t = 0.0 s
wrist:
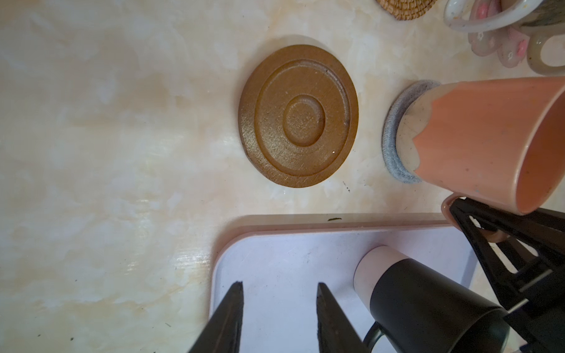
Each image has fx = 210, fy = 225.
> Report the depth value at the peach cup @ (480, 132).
149mm
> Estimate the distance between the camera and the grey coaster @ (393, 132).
219mm
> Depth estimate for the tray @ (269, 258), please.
203mm
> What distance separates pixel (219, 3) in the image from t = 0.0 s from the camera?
146mm
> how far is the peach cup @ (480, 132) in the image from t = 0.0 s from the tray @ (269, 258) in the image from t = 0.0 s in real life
192mm
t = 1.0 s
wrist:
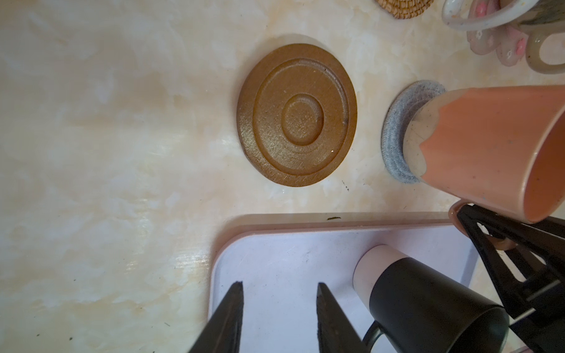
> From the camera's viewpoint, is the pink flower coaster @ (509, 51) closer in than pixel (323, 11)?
no
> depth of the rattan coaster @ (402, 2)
191mm
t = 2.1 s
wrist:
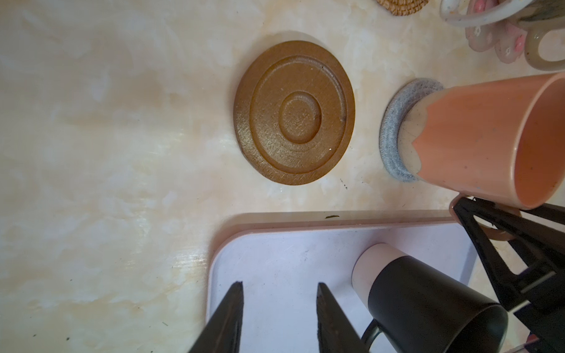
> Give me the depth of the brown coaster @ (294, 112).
179mm
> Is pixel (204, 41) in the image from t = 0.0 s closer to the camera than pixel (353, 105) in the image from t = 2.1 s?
yes
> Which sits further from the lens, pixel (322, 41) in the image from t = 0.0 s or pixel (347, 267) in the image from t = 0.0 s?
pixel (347, 267) in the image from t = 0.0 s
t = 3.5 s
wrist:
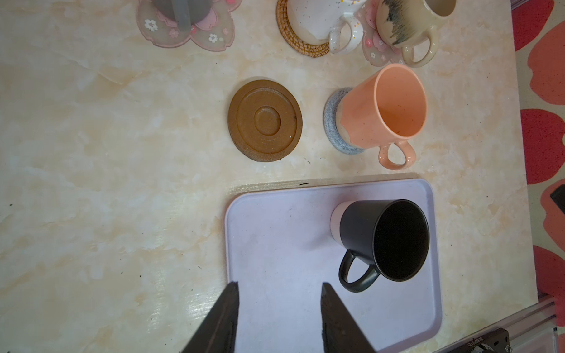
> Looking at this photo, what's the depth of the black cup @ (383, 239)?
308mm
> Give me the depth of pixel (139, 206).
251mm
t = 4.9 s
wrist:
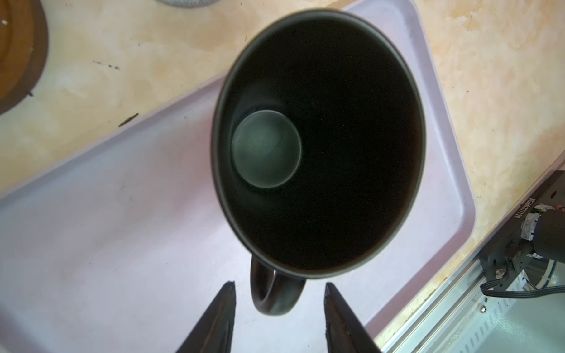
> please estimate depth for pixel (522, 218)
295mm
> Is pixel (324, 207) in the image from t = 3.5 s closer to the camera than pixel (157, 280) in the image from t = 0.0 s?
no
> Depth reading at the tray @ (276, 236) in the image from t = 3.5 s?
303mm
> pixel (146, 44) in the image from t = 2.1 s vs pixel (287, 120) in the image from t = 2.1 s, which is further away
pixel (287, 120) in the image from t = 2.1 s
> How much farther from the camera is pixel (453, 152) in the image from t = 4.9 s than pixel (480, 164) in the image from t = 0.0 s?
84mm
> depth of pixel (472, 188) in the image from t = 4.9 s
265mm
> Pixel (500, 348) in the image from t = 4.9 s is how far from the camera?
320mm
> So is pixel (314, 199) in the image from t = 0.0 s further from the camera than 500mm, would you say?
no
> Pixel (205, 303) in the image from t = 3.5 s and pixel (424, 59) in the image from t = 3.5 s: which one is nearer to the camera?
pixel (205, 303) in the image from t = 3.5 s
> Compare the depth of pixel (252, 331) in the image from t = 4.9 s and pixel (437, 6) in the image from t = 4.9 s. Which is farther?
pixel (437, 6) in the image from t = 4.9 s
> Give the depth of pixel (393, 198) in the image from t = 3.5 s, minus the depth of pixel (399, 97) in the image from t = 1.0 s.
164mm
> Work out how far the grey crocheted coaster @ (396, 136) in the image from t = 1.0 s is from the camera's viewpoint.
221mm
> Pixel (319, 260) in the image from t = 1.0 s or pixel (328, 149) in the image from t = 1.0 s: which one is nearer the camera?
pixel (328, 149) in the image from t = 1.0 s
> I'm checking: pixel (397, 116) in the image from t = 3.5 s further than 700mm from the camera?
no
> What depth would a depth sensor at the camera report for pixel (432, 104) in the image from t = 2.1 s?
191mm
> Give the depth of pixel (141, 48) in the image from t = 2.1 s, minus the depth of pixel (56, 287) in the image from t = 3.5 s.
-87mm
